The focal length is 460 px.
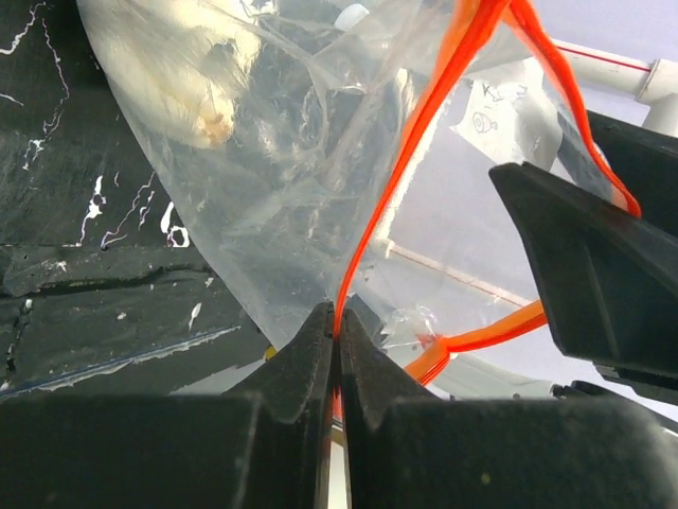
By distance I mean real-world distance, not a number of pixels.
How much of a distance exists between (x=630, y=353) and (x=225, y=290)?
0.370 m

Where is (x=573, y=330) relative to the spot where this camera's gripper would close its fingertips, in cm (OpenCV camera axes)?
(9.0, 1.0, 2.3)

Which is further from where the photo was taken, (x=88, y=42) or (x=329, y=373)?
(x=88, y=42)

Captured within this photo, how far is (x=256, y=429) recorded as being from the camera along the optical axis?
34 millimetres

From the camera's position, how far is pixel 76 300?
0.962ft

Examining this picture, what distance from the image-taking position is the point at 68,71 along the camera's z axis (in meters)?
0.226

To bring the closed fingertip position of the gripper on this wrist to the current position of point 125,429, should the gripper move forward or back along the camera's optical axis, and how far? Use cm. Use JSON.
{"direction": "back", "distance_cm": 11.7}

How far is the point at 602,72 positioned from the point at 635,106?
2.14 inches

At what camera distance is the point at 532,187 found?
0.507 feet

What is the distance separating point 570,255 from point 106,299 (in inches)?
11.43

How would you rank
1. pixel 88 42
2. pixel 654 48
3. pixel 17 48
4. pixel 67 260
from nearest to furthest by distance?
pixel 17 48 → pixel 88 42 → pixel 67 260 → pixel 654 48

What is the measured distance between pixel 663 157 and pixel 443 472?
16.9cm

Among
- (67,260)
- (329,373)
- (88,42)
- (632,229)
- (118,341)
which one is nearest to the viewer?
(329,373)

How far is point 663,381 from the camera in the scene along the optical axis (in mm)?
159

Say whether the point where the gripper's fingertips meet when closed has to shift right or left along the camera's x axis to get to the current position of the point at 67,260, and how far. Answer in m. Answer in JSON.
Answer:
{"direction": "left", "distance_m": 0.163}

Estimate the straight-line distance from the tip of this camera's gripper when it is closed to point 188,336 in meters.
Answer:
0.313

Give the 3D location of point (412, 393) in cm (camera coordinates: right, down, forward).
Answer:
(1.3, 2.4, 7.9)

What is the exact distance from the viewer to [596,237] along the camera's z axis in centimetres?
14.9

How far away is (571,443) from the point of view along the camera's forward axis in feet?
0.102

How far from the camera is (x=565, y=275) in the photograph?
164 millimetres

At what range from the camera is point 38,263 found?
10.19 inches

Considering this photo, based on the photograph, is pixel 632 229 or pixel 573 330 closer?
pixel 632 229

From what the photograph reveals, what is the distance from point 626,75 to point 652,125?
0.145 ft

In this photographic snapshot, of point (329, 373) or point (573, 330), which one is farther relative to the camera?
point (573, 330)

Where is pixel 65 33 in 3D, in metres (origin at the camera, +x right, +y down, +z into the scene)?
(-0.130, -0.105, 0.216)

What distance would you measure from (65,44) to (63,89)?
21 millimetres

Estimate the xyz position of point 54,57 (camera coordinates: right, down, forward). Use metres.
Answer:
(-0.135, -0.093, 0.217)
